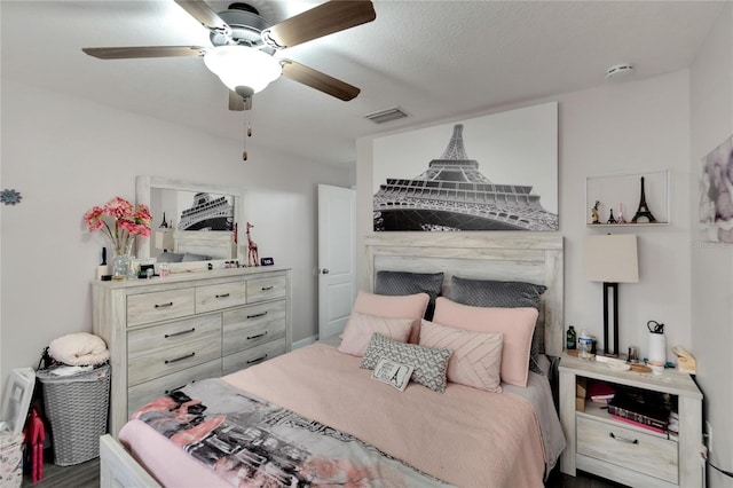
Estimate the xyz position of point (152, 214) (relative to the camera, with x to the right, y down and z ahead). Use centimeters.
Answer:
(-182, -25, 287)

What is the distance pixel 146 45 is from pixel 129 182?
1.38 metres

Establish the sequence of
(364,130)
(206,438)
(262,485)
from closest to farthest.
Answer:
(262,485)
(206,438)
(364,130)

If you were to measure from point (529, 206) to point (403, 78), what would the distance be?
133 centimetres

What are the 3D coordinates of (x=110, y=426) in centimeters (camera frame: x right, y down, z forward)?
(-179, 128, 235)

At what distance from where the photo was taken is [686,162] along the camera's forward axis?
6.79 ft

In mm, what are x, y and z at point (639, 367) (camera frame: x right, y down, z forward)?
(1642, 740, 2018)

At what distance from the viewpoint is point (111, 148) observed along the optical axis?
104 inches

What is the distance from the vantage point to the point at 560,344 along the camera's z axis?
240cm

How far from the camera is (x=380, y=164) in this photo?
3246mm

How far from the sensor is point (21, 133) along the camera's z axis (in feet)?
7.31

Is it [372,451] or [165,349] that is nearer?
[372,451]

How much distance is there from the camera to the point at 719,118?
5.16 ft

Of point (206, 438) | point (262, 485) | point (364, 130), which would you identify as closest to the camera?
point (262, 485)

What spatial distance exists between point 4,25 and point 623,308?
3.80m

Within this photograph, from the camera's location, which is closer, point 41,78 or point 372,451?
point 372,451

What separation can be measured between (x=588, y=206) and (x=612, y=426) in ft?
4.57

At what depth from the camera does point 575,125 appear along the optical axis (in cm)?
241

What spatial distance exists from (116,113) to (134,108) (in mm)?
149

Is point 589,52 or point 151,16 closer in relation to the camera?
point 151,16

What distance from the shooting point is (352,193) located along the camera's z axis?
4.77 m

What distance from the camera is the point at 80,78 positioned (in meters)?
2.16

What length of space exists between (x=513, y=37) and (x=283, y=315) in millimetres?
2992
